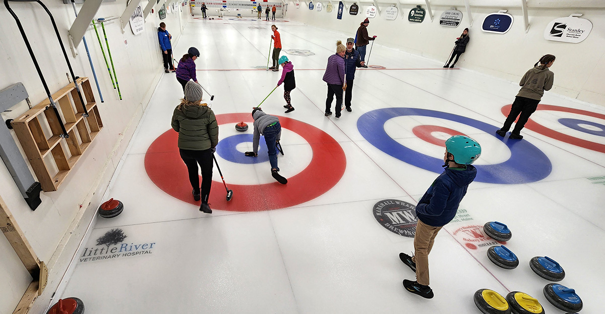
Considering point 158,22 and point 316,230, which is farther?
point 158,22

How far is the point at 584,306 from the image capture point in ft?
9.27

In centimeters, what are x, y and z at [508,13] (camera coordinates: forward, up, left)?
(1187, 611, -880)

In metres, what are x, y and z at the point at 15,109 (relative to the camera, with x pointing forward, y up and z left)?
(2.22, 0.38, 2.29)

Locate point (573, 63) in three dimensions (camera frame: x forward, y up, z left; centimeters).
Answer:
(984, 331, -960)

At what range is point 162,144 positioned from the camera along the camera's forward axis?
5156 millimetres

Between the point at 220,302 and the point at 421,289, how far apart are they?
1.95 m

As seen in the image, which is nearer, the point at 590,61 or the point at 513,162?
the point at 513,162

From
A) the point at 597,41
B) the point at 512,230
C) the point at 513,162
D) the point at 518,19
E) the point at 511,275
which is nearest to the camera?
the point at 511,275

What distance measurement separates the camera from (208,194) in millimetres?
3564

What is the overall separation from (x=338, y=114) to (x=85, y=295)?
5.69 metres

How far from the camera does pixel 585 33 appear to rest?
9.47m

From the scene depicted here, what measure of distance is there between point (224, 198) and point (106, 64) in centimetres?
281

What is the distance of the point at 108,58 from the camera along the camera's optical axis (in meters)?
4.53

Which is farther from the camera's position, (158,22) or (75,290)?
(158,22)

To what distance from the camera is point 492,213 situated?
409cm

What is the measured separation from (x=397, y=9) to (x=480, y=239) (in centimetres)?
1825

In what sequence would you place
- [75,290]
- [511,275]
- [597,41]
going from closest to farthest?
[75,290]
[511,275]
[597,41]

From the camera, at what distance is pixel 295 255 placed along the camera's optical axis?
315cm

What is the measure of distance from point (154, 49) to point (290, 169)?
6866 millimetres

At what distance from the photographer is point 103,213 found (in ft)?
11.2

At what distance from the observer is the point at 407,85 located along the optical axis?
10.4m

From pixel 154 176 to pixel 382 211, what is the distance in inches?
135
